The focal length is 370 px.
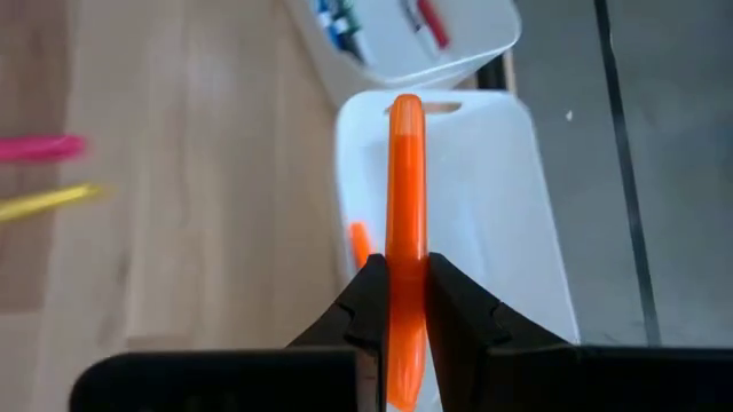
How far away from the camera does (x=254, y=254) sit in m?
0.262

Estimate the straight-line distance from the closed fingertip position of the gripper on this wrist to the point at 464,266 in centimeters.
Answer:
20.9

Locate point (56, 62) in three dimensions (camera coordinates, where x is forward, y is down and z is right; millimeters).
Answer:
(245, -96, -211)

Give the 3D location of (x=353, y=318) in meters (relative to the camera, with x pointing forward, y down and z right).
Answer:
(0.068, 0.021, -0.003)

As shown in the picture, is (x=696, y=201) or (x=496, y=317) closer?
(x=496, y=317)

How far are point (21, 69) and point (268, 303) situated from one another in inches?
8.71

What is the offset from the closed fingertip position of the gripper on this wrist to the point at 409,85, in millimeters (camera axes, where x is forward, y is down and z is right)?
(128, -96, 13)

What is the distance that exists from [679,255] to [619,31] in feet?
3.429

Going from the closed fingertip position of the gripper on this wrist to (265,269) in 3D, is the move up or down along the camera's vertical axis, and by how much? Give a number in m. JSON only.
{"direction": "down", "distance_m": 0.026}

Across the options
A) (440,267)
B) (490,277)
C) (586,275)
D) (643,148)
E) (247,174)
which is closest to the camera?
(440,267)

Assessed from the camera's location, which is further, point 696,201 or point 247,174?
point 696,201

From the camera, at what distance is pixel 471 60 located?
253mm

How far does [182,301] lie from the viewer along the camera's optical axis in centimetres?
24.2

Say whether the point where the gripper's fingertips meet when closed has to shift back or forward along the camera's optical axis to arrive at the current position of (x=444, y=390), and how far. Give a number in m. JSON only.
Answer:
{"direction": "back", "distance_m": 0.030}

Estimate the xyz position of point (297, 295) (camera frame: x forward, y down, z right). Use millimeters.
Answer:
(265, 63, -54)

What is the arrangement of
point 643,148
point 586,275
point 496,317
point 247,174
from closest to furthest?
point 496,317, point 247,174, point 586,275, point 643,148

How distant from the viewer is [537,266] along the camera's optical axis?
0.256 meters

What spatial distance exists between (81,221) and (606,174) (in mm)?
1739

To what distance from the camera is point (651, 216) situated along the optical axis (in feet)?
5.109

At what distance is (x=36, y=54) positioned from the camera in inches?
9.54

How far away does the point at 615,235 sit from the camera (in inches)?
58.22

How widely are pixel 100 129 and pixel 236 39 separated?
11.7cm

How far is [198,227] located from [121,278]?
55 millimetres

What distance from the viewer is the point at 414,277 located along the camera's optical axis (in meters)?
0.101

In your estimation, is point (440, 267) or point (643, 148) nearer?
point (440, 267)

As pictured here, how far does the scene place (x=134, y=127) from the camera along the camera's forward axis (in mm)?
253

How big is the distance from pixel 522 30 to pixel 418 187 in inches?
67.35
